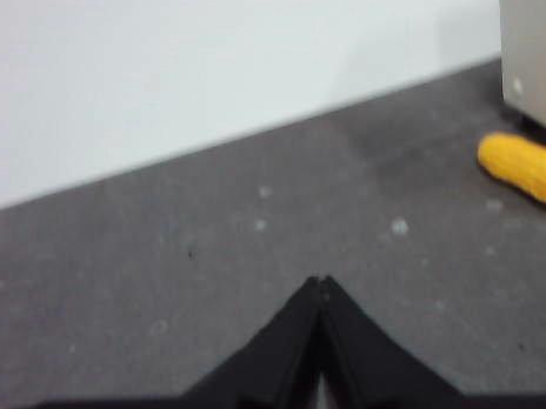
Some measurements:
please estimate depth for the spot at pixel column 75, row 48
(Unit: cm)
Estimated at 68.8cm.

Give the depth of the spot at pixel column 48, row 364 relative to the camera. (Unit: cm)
Maybe 46.0cm.

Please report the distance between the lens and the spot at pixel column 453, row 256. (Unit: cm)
Around 44.0cm.

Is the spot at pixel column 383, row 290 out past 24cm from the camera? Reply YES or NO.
YES

